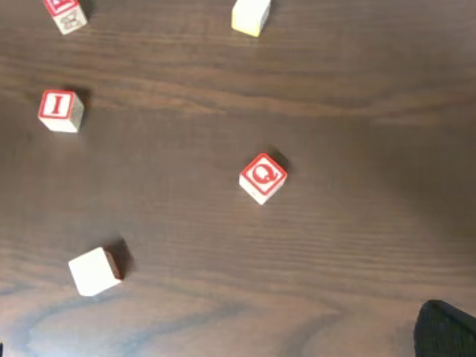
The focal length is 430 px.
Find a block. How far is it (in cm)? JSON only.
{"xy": [263, 175], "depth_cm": 37.3}
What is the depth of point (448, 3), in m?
0.446
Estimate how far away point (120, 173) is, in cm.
41.2
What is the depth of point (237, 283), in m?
0.377
